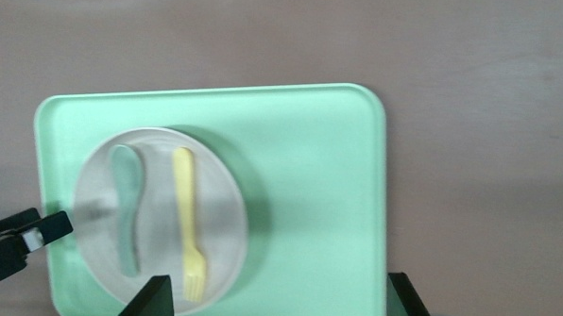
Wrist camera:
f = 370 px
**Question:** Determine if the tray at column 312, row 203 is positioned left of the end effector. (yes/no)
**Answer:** no

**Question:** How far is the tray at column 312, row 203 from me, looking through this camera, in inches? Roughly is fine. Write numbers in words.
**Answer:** fourteen inches

